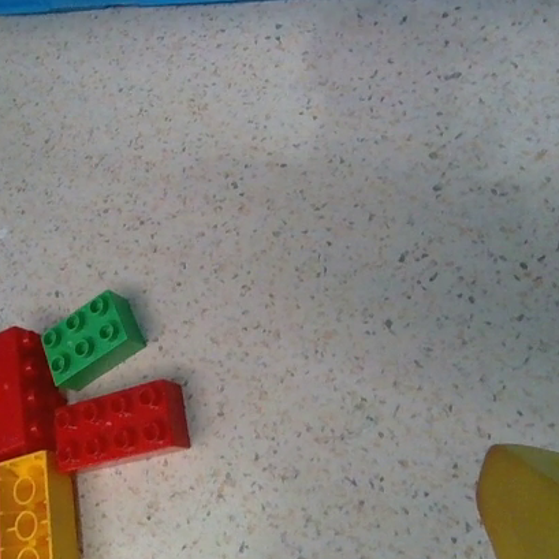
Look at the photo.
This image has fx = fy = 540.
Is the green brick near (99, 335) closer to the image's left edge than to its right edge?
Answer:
yes
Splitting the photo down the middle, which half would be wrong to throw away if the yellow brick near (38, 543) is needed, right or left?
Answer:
left
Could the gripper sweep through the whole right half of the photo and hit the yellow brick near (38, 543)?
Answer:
no
